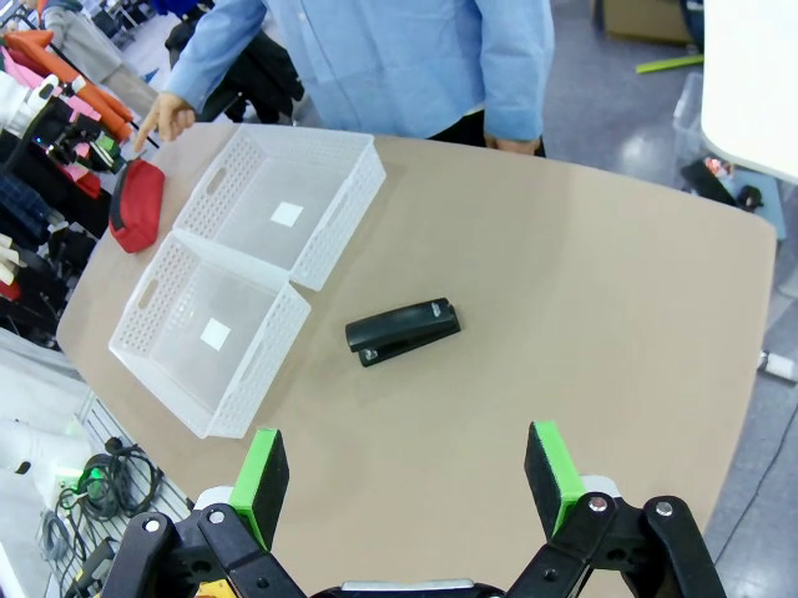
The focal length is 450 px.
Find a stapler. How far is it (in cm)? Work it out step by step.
Pixel: (402, 329)
Endpoints: (349, 348), (455, 312)
Size in the image = sqrt((455 - 349)^2 + (348 - 312)^2) = 112 px
Actual size ≈ 11.6 cm
Distance from the camera = focal length * actual size / size in the image = 450 * 11.6 / 112 = 46.6 cm
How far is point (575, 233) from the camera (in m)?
0.480
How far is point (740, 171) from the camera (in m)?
0.879
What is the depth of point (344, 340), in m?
0.538
